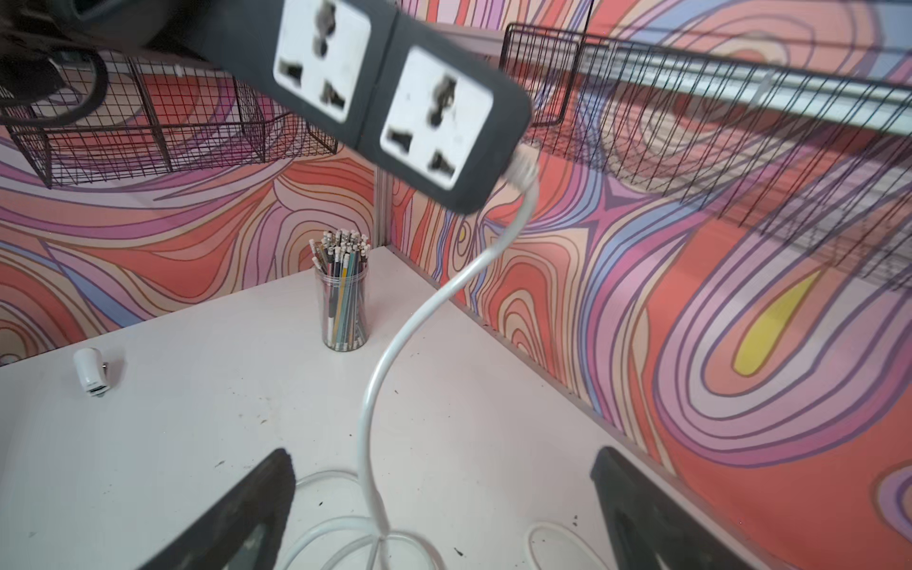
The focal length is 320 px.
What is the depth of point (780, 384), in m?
0.379
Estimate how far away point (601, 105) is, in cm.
43.9
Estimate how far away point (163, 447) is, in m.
0.406
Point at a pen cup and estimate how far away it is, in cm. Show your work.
Position in the image: (340, 291)
Opposite edges: (319, 308), (366, 308)
Apparent size = 366 - 319 = 47 px
True size ≈ 7.5 cm
Distance = focal length × true size / apparent size = 320 × 7.5 / 47 = 51.1 cm
